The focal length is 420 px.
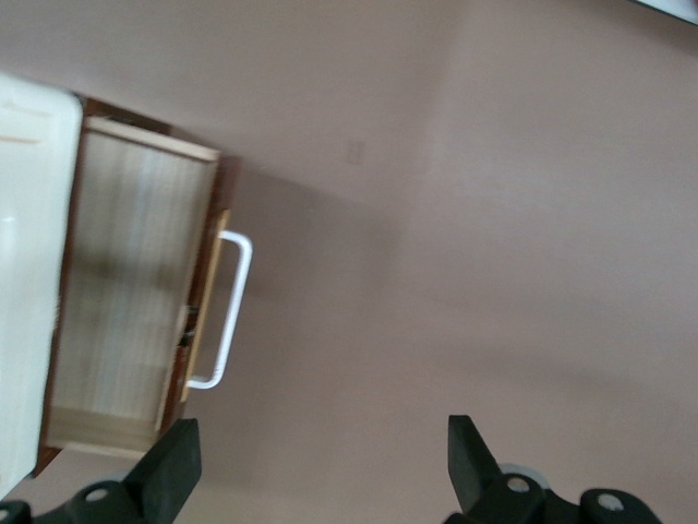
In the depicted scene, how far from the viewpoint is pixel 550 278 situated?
0.610m

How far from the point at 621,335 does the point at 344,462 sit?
467 millimetres

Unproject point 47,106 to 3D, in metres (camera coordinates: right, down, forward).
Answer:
(-0.215, -0.114, 0.297)

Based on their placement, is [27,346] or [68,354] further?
[68,354]

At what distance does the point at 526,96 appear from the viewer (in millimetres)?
547

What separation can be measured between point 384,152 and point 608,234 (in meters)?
0.343

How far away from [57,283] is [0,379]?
0.083 m

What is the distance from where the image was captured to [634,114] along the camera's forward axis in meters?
0.563

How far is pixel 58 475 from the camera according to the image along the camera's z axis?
624 mm

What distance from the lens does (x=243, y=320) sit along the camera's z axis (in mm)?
590

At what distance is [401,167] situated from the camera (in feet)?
1.827

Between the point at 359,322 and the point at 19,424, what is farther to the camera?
the point at 359,322

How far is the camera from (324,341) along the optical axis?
0.606 m

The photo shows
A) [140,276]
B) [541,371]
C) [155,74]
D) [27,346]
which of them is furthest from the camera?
[541,371]

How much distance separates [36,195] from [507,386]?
2.049 ft

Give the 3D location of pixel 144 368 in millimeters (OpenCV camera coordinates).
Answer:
(-229, 110, 464)

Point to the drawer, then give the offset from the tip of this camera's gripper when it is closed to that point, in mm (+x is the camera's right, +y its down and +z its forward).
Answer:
(120, 295), offset (-232, -24, 279)

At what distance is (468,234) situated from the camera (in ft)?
1.918
